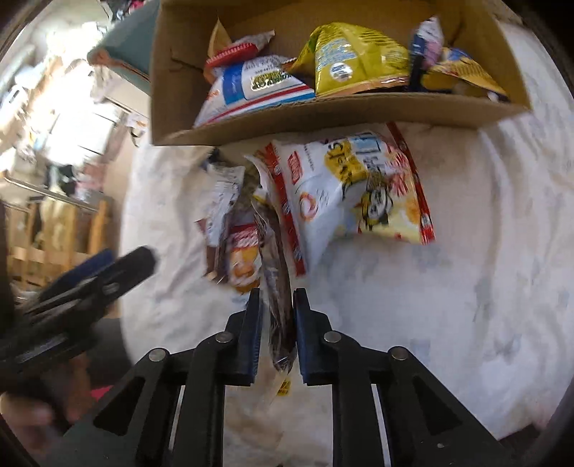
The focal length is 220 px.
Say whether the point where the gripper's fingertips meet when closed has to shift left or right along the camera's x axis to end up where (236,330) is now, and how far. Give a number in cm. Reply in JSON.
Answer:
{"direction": "left", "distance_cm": 1.8}

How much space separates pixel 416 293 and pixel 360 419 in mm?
116

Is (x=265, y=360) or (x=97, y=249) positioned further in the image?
(x=97, y=249)

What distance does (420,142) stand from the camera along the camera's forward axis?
5.55 inches

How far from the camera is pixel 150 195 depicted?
273 mm

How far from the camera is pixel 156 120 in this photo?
0.487ft

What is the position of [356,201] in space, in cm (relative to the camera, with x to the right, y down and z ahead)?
(4.7, -2.2, 12.5)

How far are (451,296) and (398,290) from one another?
0.043 meters

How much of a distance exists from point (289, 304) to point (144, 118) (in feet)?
4.572

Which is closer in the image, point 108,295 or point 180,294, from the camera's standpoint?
point 108,295

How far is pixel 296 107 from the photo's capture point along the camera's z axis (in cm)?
10.9

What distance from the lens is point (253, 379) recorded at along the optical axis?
6.4 centimetres

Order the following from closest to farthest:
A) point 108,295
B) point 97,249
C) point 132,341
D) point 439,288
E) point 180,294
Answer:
point 108,295 < point 439,288 < point 180,294 < point 132,341 < point 97,249

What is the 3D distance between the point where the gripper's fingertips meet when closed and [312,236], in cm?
4.2

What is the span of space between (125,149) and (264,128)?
79.10 inches

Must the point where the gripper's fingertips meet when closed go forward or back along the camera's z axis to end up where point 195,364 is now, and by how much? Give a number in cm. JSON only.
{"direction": "back", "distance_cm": 6.8}

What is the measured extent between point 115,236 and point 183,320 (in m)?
1.505

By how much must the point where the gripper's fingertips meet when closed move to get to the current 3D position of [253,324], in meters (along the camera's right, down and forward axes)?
(-0.011, -0.001, -0.042)

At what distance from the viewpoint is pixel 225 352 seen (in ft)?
0.235

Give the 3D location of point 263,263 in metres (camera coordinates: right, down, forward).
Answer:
(-0.008, 0.014, 0.121)

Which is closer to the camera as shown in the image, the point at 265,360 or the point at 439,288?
the point at 439,288

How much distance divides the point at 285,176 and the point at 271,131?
67 mm

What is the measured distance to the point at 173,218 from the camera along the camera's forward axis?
240mm

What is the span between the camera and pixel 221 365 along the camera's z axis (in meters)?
0.066

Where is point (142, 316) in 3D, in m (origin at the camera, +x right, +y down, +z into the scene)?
(-0.178, 0.102, 0.240)

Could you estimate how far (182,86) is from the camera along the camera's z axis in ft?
0.547

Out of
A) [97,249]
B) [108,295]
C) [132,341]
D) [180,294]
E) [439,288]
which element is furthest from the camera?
[97,249]
